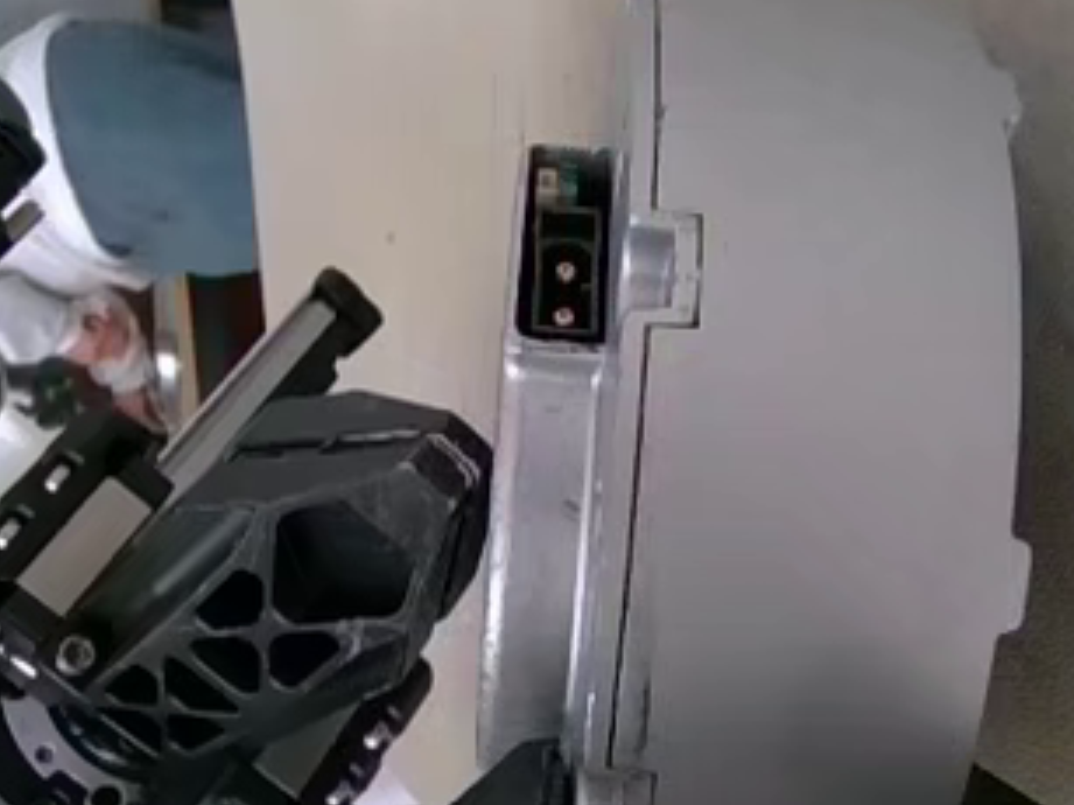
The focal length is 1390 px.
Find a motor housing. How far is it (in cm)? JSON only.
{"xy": [806, 439], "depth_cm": 8.1}
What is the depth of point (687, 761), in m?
0.083
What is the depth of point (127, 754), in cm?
16.6
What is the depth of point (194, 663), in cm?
15.3
